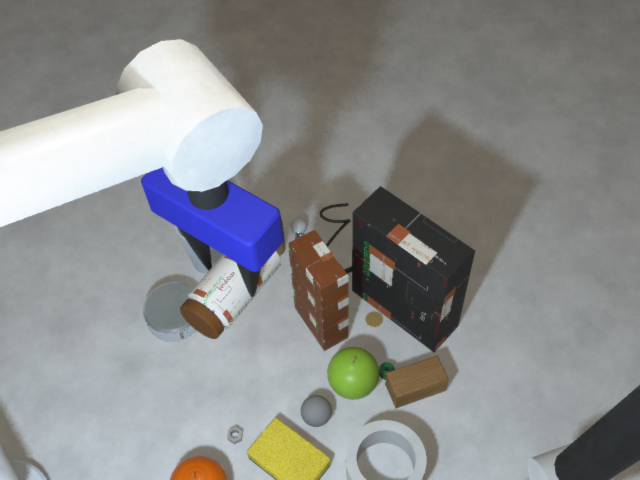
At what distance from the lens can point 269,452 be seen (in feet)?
3.797

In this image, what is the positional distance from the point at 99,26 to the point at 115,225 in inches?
18.17

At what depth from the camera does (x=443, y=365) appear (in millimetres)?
1247

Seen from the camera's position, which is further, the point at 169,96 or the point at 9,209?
the point at 169,96

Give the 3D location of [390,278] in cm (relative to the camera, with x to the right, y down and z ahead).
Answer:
(9.6, 5.3, 119.6)

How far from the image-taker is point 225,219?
2.961ft

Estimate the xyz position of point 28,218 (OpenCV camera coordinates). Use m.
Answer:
(-0.469, -0.035, 1.408)

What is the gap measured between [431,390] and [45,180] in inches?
26.35

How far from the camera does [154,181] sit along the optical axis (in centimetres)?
93.3

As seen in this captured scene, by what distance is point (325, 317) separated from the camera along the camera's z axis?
1182mm

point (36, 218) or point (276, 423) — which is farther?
point (36, 218)

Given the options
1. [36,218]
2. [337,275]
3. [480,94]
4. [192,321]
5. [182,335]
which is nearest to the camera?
[192,321]

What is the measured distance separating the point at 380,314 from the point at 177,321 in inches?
11.66

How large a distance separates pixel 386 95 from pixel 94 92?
51.7 cm

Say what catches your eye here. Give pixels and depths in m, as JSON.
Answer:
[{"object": "box", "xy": [319, 289], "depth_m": 1.120}, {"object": "can", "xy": [167, 312], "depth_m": 1.267}]

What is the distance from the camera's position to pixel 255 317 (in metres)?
1.298

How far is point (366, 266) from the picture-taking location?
1.225 meters

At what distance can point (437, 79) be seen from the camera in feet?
5.078
